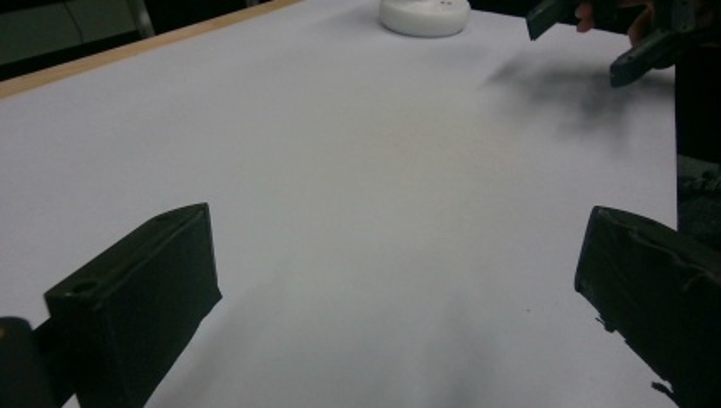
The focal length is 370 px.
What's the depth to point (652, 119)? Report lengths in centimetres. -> ~31.7 centimetres
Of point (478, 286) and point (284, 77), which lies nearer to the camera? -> point (478, 286)
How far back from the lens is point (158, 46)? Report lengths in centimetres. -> ~42.4 centimetres
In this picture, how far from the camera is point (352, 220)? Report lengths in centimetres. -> ~22.0 centimetres
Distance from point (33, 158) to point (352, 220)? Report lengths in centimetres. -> ~23.5 centimetres
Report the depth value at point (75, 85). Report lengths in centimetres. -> ~34.5 centimetres
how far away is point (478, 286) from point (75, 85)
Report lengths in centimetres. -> ~39.6 centimetres
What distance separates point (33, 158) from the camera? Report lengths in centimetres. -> ~26.0 centimetres
